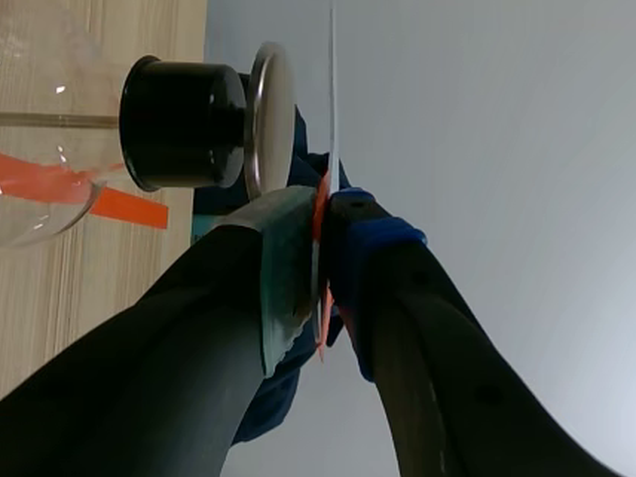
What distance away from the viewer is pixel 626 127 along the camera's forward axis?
99.5 cm

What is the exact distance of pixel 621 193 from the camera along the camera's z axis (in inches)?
42.52

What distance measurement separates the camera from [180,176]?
0.550 feet

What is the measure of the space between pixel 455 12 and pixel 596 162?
40.0 centimetres

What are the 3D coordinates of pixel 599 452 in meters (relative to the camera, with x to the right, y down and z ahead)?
(0.816, 0.623, 1.649)

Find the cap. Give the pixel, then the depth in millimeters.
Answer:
(268,116), 166 millimeters

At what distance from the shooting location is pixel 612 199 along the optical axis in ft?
3.577

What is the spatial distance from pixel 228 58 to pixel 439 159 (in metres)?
0.426

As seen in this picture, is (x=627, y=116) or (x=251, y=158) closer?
(x=251, y=158)

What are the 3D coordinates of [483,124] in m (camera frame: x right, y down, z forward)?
(0.303, -0.209, 1.030)

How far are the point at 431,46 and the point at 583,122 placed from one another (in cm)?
31.5

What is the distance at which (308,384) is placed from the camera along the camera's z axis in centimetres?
158.2

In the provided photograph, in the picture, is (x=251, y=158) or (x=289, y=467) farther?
(x=289, y=467)

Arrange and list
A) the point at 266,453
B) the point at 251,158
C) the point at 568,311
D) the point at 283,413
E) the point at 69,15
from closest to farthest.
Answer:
the point at 251,158 → the point at 69,15 → the point at 283,413 → the point at 568,311 → the point at 266,453

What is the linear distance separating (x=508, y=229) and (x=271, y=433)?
0.975 metres

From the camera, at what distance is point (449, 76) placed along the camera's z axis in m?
0.985

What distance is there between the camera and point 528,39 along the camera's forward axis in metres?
0.929

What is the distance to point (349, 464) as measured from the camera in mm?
1807
